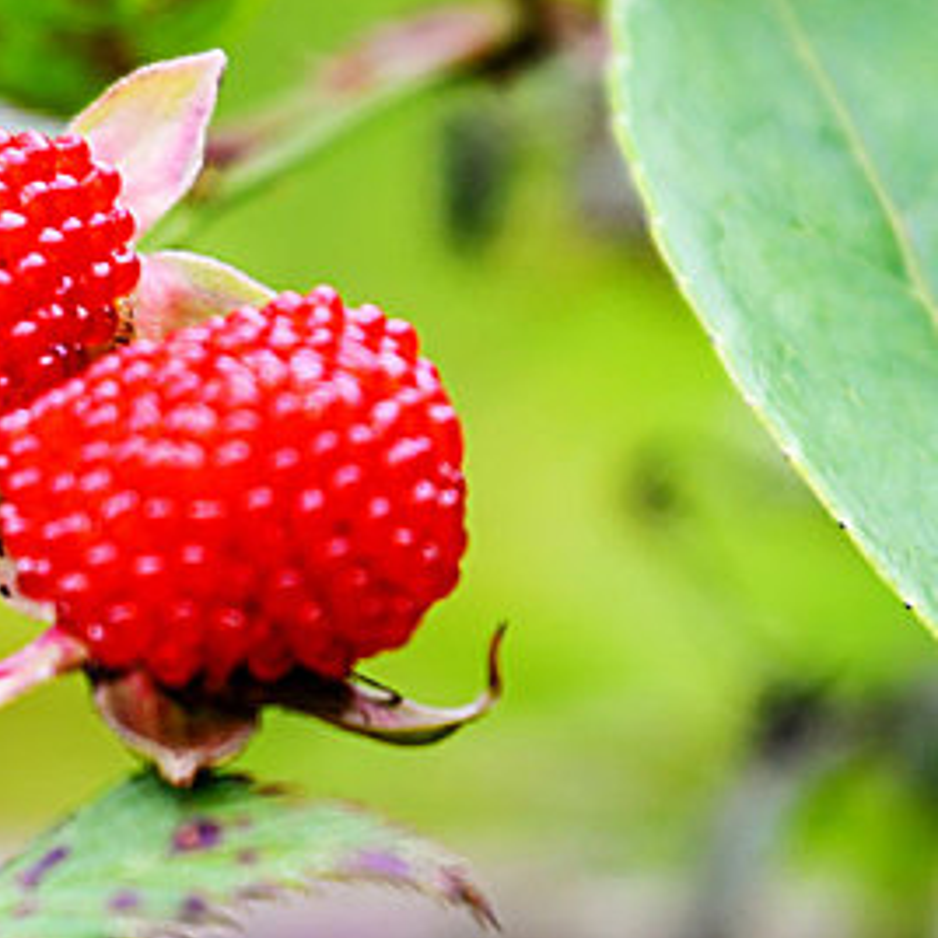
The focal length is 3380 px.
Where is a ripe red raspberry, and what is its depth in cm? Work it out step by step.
Position in the image: (239, 495)
Opposite edges: (5, 540), (460, 453)
Span in pixels = √((460 - 5)² + (540 - 453)²) = 463 px
Actual span ≈ 1.8 cm
Distance = focal length · actual span / span in pixels = 3380 · 1.8 / 463 = 13.1 cm
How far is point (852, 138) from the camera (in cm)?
16.2
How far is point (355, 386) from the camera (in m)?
0.134
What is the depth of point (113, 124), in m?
0.148
